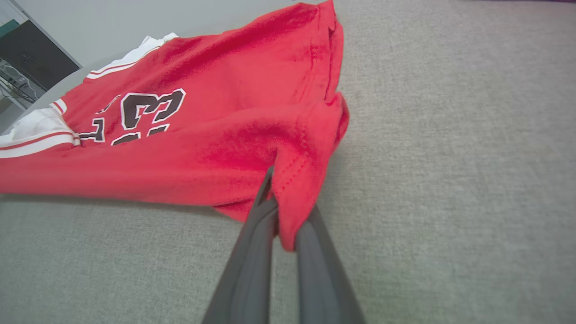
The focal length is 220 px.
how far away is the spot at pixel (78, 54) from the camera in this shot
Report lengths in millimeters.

approx. 878 mm

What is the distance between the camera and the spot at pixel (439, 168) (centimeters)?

approx. 12.0 cm

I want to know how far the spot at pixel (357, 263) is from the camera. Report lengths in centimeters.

approx. 10.7 cm

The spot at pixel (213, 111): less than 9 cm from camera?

nope

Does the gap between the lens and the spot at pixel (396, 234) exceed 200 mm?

nope

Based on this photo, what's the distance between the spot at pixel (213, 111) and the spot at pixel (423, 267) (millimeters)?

approx. 178 mm

